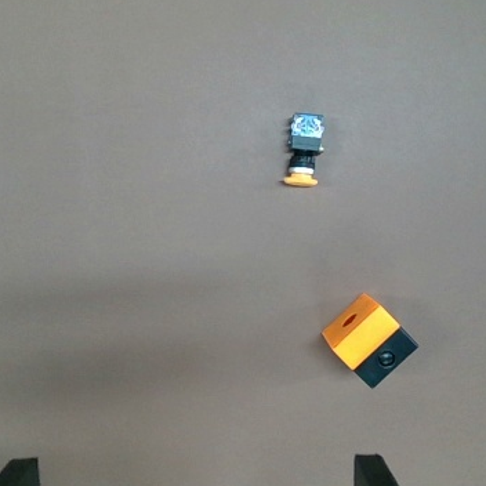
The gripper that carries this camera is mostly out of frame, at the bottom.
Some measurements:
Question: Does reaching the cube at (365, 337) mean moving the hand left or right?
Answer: Right

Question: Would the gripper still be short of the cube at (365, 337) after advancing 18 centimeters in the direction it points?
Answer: Yes

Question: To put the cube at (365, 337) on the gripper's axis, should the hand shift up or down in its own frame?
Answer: Down

